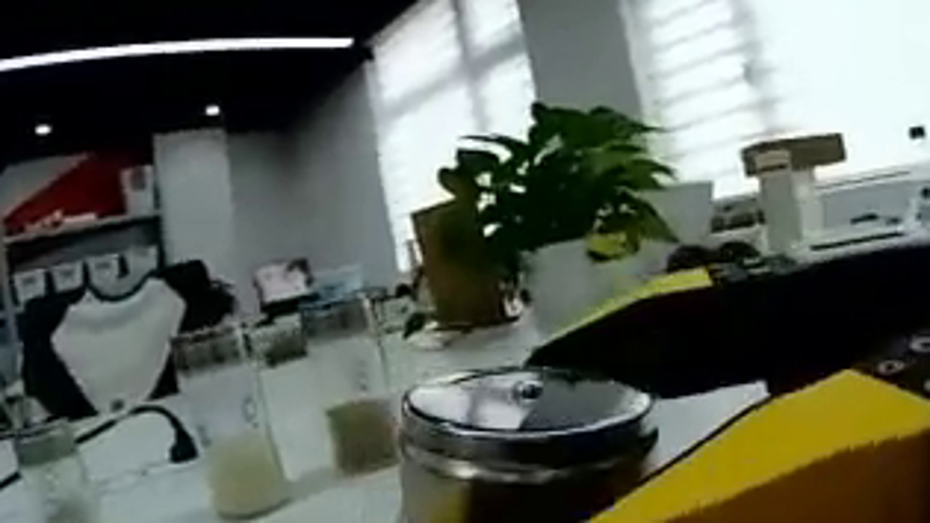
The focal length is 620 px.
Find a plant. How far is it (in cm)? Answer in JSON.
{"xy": [574, 178], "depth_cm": 92.4}
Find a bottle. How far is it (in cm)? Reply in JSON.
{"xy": [219, 388], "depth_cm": 33.6}
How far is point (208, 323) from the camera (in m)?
1.09
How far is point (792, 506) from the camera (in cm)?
6.1
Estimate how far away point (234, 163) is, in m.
4.89
